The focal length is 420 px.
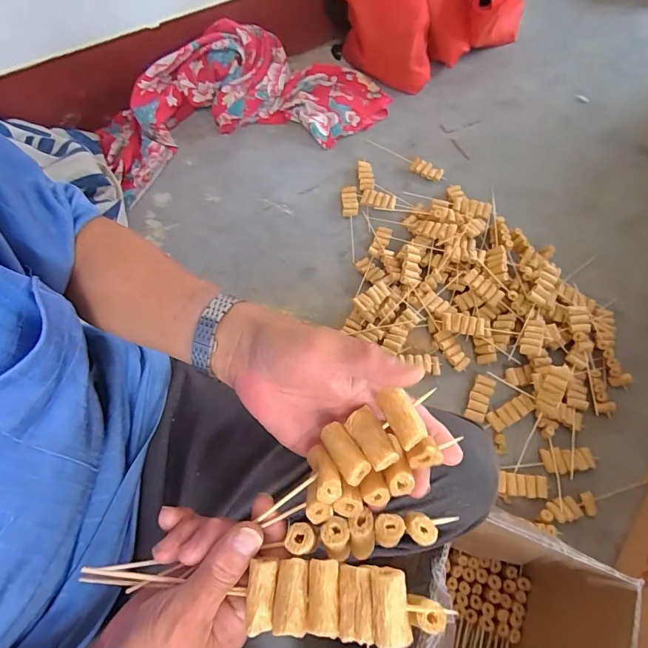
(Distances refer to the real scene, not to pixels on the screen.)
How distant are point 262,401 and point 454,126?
1.144 meters

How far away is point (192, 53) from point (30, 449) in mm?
1071

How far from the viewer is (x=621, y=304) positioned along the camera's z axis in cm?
97.9

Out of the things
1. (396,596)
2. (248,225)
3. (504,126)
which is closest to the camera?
(396,596)

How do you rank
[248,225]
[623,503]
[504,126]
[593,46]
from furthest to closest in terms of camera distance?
[593,46] → [504,126] → [248,225] → [623,503]

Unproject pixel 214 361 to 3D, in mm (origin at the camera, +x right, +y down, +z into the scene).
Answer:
(-81, 27, 307)

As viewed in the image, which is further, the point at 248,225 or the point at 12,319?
the point at 248,225

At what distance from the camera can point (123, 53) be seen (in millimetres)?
1013

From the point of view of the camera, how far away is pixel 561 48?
129.4cm

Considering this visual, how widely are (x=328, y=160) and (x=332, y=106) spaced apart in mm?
172

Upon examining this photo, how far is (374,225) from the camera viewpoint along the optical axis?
3.348 ft

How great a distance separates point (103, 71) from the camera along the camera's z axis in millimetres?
1028

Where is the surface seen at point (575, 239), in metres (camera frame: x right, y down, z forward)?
(0.630, -0.213, 1.048)

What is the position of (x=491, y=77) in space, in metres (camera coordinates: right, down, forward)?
(0.491, -0.723, 1.223)

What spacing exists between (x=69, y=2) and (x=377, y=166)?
765 millimetres

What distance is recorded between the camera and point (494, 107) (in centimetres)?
118.3

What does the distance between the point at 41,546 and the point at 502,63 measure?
60.02 inches

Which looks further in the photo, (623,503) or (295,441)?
(623,503)

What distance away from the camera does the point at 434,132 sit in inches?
45.96

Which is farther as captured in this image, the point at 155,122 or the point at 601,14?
the point at 601,14

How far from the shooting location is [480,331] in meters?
0.844

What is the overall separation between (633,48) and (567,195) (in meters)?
0.704

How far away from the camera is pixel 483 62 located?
1.257 m
